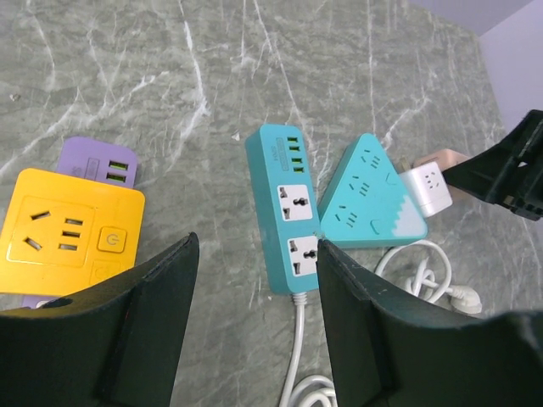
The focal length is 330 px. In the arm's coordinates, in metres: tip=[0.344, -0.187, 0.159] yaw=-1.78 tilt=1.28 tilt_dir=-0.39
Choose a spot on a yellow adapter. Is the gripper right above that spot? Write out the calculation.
Yellow adapter: pixel (70, 236)
Where the gripper would land: (172, 278)
Error right in the image ≈ -0.074 m
Error up in the image ≈ 0.005 m
Image right, in the arm's axes = (cos(yaw), sin(yaw)) = (cos(-1.78), sin(-1.78)) = (-0.208, -0.978)
Image up, in the arm's axes = (-sin(yaw), cos(yaw)) = (0.978, -0.208)
Move = error right × image right + error up × image up = -0.074 × (-0.208, -0.978) + 0.005 × (0.978, -0.208) = (0.020, 0.071) m
New position = tip + move = (0.344, -0.187) + (0.020, 0.071) = (0.364, -0.116) m
Distance to move = √(0.020² + 0.071²) = 0.074 m
Lined up (within 0.02 m)? 0.074 ≥ 0.02, so no
